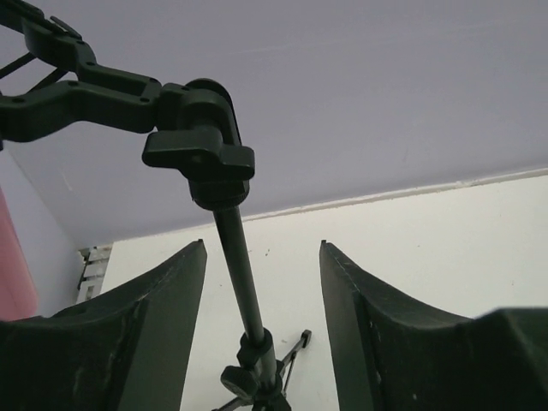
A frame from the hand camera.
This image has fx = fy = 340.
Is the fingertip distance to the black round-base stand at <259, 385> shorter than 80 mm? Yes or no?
no
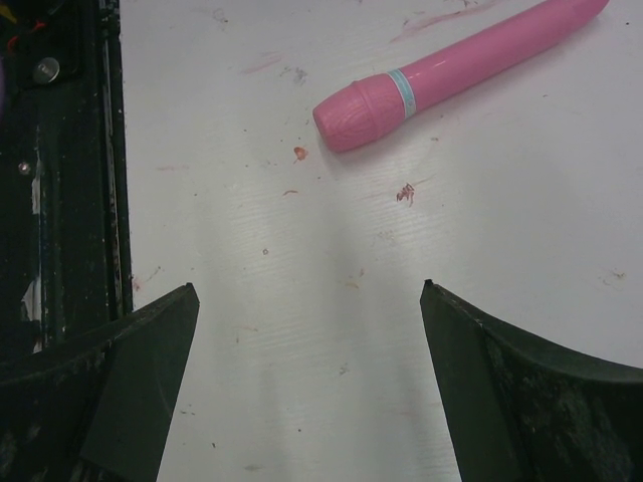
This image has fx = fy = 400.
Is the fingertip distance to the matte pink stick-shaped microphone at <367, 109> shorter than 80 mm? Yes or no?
no
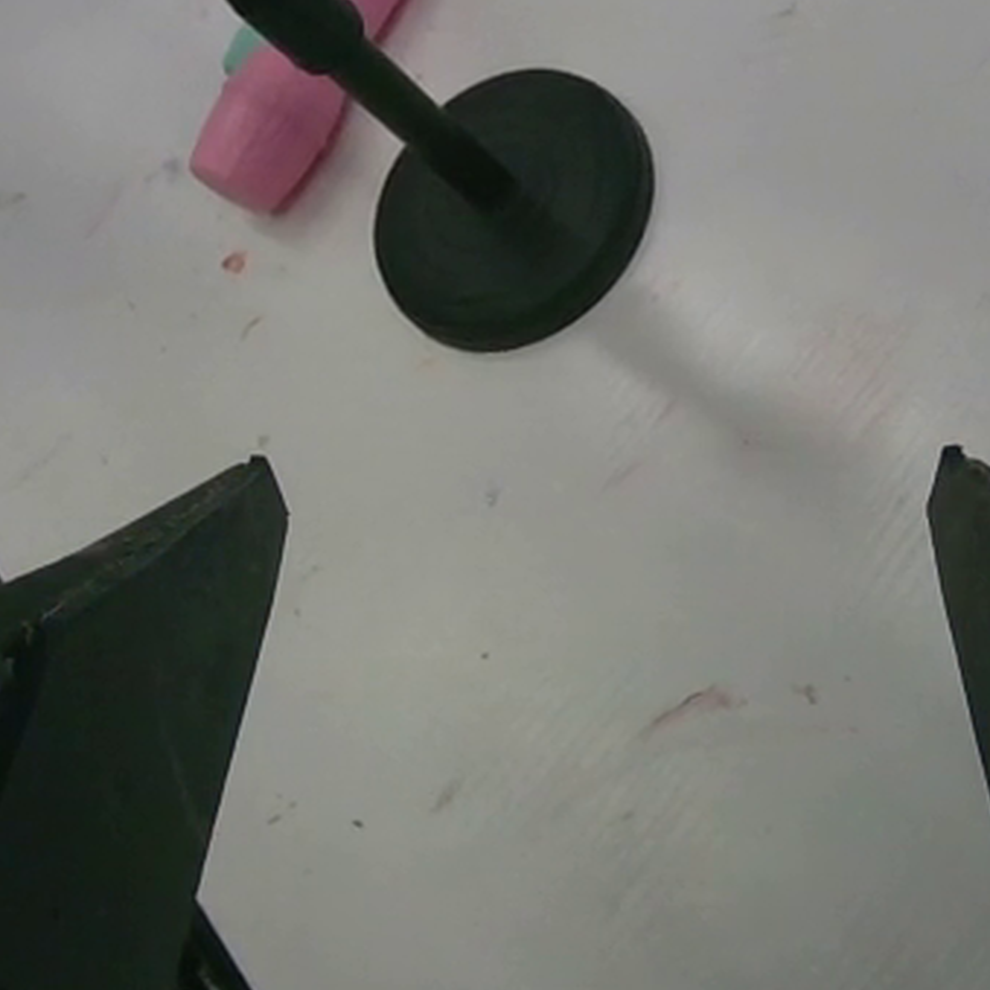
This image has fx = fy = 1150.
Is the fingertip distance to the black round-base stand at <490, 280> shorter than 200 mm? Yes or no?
no
